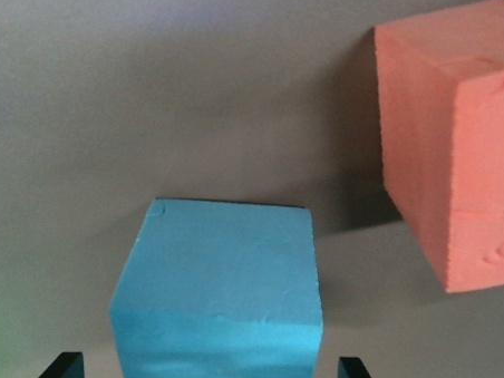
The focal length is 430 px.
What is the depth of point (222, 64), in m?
0.137
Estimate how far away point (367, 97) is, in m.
0.143
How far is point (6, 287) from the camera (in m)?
0.194
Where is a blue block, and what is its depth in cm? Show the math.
Position in the image: (216, 309)
Endpoints: (111, 307), (322, 323)
Apparent size = √((322 − 111)² + (323 − 307)²) = 212 px
Physical size ≈ 5.9 cm
Depth = focal length × physical size ÷ apparent size = 430 × 5.9 ÷ 212 = 12.0 cm
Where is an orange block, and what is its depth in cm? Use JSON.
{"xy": [486, 80], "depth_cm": 8.3}
